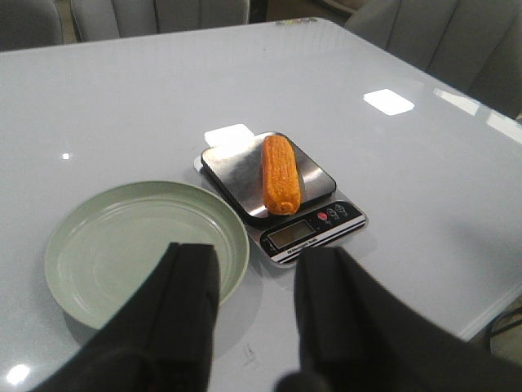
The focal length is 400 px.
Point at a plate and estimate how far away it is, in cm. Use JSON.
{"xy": [108, 245], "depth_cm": 42.5}
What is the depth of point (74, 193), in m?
0.49
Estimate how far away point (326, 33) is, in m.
1.03
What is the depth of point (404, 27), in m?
1.12
